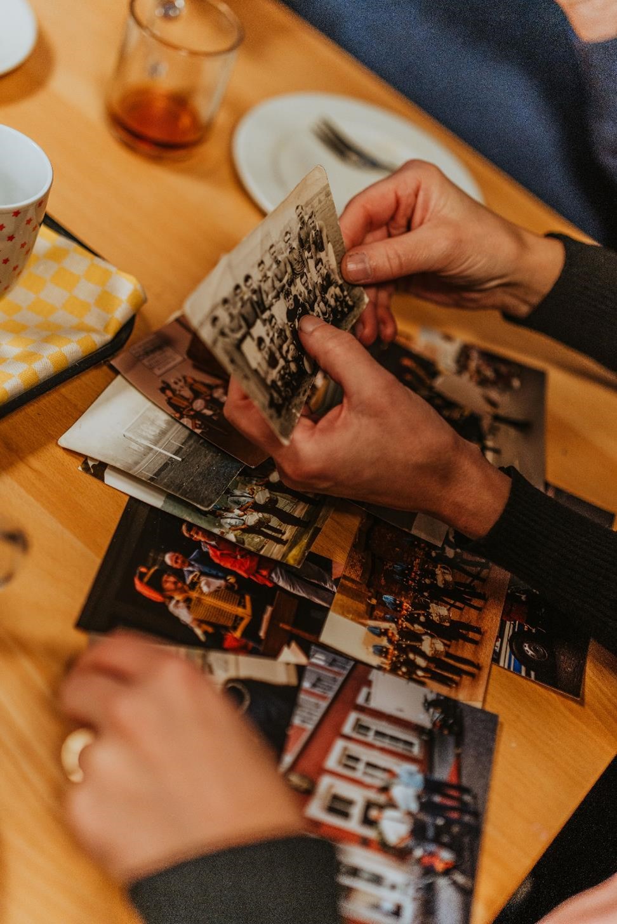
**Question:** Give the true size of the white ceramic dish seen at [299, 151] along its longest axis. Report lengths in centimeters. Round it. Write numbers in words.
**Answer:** Eighteen centimetres.

